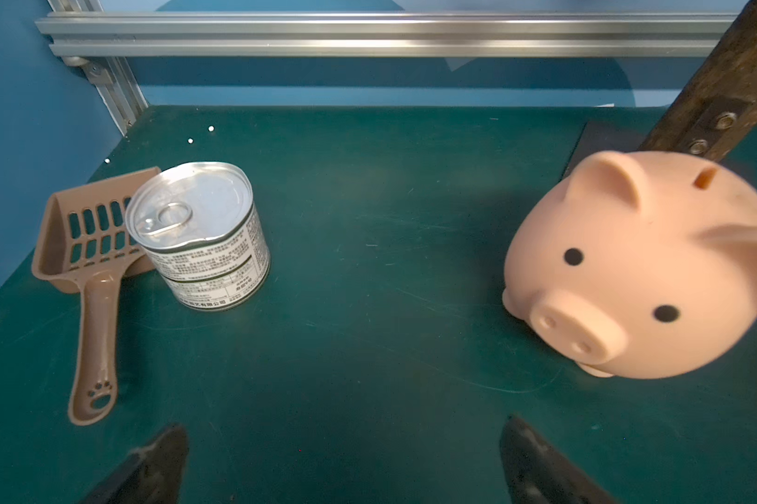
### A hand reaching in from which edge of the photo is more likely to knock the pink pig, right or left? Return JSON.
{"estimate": "right"}

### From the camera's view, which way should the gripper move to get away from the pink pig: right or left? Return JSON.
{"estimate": "left"}

